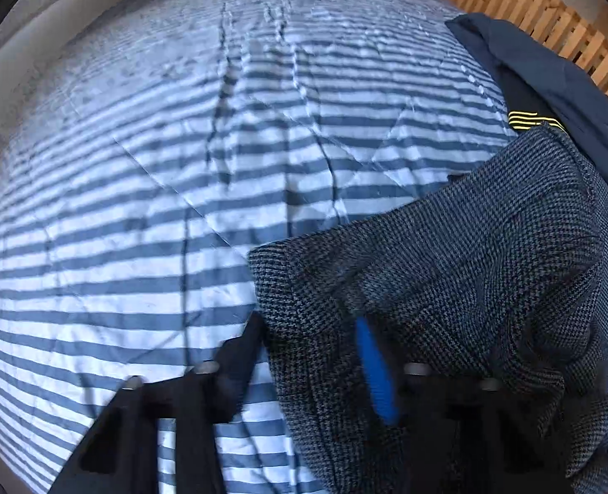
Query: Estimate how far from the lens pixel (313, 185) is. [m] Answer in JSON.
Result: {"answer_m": 0.171}
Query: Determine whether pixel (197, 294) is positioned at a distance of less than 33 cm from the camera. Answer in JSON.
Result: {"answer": true}
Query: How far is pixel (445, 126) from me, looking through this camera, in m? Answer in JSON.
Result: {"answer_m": 0.199}
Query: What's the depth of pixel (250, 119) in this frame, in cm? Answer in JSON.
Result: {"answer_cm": 19.0}
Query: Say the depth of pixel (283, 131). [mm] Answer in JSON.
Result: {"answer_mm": 187}
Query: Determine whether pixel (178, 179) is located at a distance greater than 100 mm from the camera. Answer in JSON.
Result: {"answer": true}
